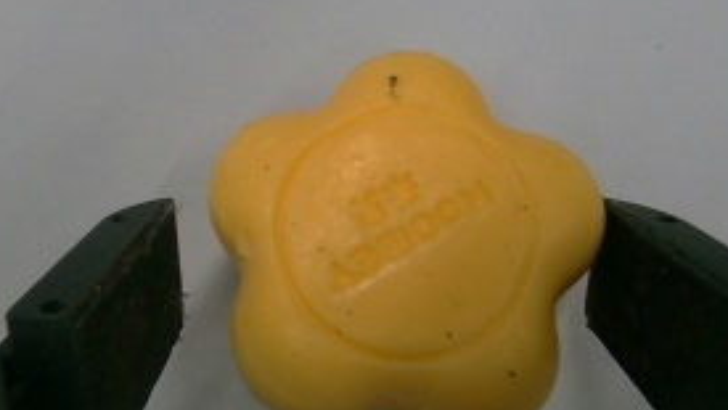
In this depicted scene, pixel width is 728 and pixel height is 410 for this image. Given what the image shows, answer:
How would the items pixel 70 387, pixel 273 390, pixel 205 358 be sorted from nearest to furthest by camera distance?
pixel 70 387 → pixel 273 390 → pixel 205 358

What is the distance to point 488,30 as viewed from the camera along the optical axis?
134mm

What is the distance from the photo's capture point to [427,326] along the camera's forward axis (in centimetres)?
8.2

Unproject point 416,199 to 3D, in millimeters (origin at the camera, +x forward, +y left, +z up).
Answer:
(86, -8, 1)

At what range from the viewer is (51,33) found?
0.439 feet

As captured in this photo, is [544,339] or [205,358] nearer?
[544,339]

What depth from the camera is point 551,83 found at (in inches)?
5.14

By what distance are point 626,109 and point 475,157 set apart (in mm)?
58

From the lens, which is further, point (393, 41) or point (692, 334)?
point (393, 41)

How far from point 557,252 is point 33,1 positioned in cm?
13.4

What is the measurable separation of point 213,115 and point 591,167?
0.273 feet

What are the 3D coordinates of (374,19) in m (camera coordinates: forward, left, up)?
(0.135, -0.002, 0.043)

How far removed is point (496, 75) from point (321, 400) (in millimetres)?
83

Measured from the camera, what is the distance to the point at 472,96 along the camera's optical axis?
0.096 meters

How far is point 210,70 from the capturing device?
0.431ft

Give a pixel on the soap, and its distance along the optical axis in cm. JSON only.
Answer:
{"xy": [406, 247], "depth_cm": 8.4}

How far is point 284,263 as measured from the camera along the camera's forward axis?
8.4 centimetres

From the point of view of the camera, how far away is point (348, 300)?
83mm
